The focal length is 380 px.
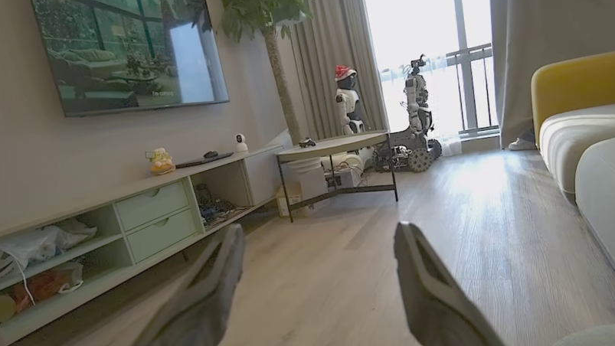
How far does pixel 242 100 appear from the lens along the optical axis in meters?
3.018

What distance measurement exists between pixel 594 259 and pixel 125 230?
1811mm

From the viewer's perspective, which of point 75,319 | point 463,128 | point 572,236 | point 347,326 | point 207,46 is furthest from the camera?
point 463,128

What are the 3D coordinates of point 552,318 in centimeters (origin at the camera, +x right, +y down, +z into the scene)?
(65.5, 39.1, 99.3)

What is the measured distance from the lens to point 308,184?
8.416 ft

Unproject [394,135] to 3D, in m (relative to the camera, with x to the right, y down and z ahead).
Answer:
(0.775, -0.329, 3.384)

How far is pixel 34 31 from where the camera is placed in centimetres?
176.6

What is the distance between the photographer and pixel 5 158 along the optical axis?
5.268 feet

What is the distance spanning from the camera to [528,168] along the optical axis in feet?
8.401

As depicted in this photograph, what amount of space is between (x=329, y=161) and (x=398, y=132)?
77.1cm

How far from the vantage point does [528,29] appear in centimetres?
296.6

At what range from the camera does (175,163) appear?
2.374m

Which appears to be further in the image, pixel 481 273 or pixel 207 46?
pixel 207 46

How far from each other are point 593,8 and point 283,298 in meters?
3.039

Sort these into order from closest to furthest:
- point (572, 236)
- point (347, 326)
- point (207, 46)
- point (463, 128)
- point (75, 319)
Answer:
point (347, 326), point (572, 236), point (75, 319), point (207, 46), point (463, 128)

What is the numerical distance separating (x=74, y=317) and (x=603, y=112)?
274.2cm

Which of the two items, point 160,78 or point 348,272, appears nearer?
point 348,272

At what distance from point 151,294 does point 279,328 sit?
0.859 meters

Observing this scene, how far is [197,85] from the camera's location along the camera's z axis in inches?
99.72

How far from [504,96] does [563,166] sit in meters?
1.673

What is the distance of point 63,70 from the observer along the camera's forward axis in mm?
1785

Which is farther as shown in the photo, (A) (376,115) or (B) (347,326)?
(A) (376,115)

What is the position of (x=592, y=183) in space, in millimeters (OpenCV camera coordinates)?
(944, 35, 1227)
